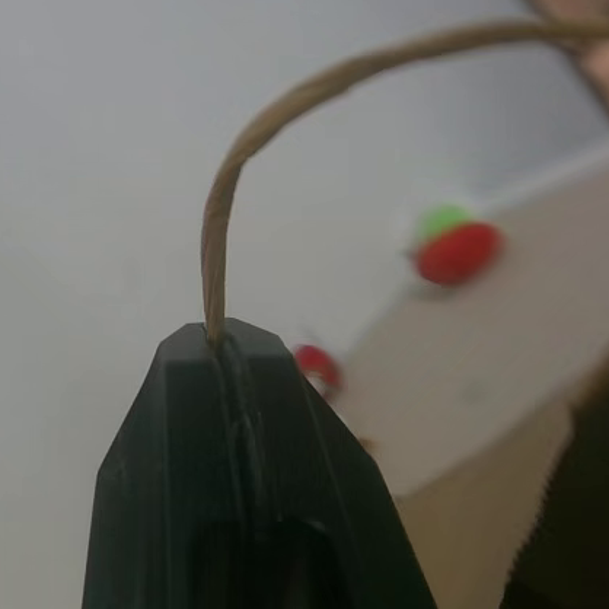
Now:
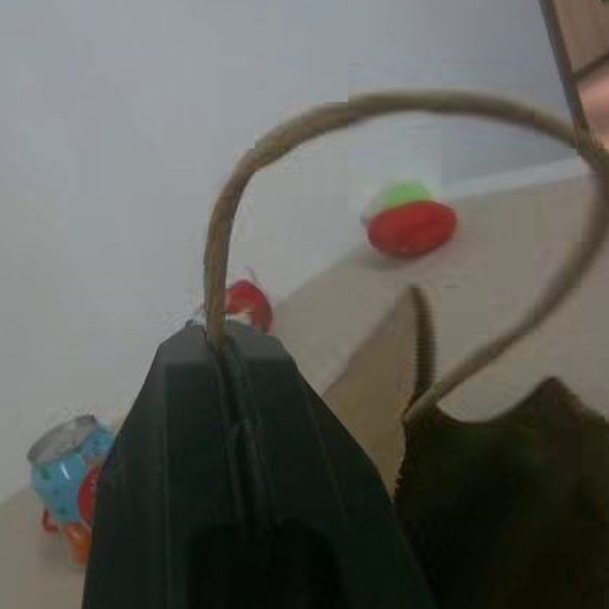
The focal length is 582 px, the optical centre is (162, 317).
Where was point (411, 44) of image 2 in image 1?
[408, 76]
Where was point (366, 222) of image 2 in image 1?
[411, 255]
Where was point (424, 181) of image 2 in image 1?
[460, 200]
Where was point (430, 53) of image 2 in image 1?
[429, 79]
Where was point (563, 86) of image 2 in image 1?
[580, 67]
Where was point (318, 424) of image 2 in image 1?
on the gripper
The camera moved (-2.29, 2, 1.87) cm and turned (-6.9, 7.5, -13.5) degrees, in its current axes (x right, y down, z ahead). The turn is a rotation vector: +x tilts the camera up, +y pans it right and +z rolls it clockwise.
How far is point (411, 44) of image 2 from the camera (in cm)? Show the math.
Match in image 1: (408, 76)
Lens distortion: small
Without the rotation = (408, 76) rotated by (6.9, -7.5, 13.5) degrees = (390, 62)
Disparity in x = 390 − 411 = -21 px
Pixels from centre = 390 − 162 = 228 px
Depth = (focal length × move right − pixels from centre × move ahead) / disparity = (582 × (-2.29) − 228 × 1.87) / (-21) = (-1332.78 − 426.36) / (-21) = -1759.14 / (-21) = 83.8 cm
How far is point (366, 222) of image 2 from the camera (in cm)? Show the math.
Match in image 1: (411, 255)
Lens distortion: small
Without the rotation = (411, 255) rotated by (6.9, -7.5, 13.5) degrees = (344, 238)
Disparity in x = 344 − 366 = -22 px
Pixels from centre = 344 − 162 = 182 px
Depth = (focal length × move right − pixels from centre × move ahead) / disparity = (582 × (-2.29) − 182 × 1.87) / (-22) = (-1332.78 − 340.34) / (-22) = -1673.12 / (-22) = 76.1 cm
